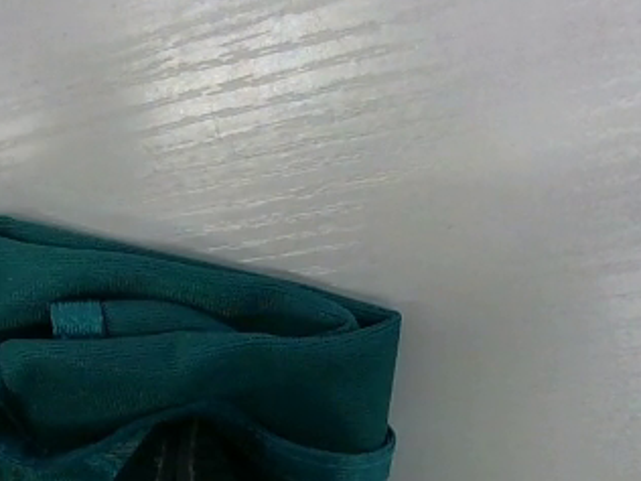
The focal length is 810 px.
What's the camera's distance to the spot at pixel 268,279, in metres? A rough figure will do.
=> Somewhere near 0.14 m.
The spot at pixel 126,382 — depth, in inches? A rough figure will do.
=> Close to 5 in.
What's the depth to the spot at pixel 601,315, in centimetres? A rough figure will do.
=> I'd say 13 cm.
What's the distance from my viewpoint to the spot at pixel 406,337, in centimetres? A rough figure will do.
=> About 14 cm.
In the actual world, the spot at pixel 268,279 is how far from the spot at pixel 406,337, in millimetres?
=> Estimated: 25 mm.
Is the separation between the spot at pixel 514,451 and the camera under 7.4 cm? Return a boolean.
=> False
